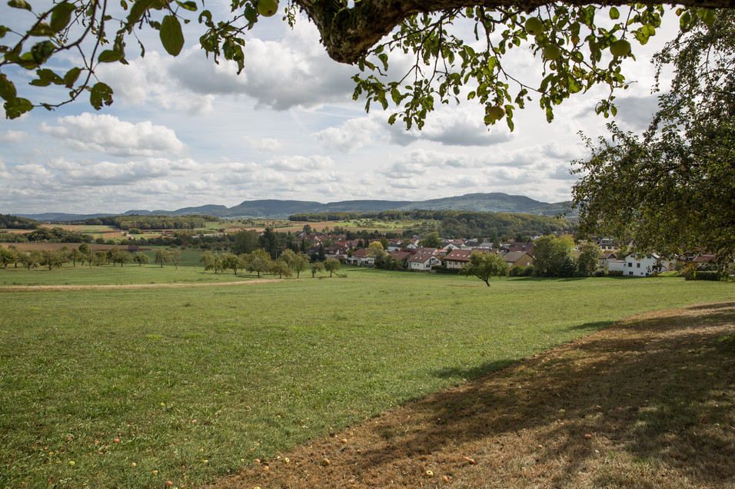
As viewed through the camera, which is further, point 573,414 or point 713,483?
point 573,414

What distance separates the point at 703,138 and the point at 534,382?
307 inches

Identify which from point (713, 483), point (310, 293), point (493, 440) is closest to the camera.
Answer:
point (713, 483)

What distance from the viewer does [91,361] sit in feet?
29.6

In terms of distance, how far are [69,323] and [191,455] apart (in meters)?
12.8

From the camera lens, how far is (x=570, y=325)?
1636 cm

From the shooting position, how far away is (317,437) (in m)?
6.08

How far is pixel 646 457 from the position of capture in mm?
4566

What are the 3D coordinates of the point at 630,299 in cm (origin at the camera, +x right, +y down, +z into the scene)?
(1885, 391, 2633)

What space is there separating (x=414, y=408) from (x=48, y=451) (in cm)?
575

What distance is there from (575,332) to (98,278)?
192 ft

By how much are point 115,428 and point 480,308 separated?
63.7 feet

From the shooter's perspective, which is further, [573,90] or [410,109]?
[410,109]

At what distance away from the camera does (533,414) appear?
6332 millimetres

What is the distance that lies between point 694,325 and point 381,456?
14.1 metres

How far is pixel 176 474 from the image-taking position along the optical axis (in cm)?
499

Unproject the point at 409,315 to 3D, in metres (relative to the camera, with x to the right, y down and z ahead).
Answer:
(2.19, 3.70, 19.25)

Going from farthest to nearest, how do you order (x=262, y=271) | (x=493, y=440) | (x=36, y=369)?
(x=262, y=271) > (x=36, y=369) > (x=493, y=440)

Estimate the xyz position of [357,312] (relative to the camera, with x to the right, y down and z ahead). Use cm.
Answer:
(-57, 374, 2008)

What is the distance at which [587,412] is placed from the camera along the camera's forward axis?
6.14m

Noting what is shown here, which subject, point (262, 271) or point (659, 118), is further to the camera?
point (262, 271)

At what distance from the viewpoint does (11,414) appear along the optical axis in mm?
6020

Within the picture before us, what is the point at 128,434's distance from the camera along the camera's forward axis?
231 inches
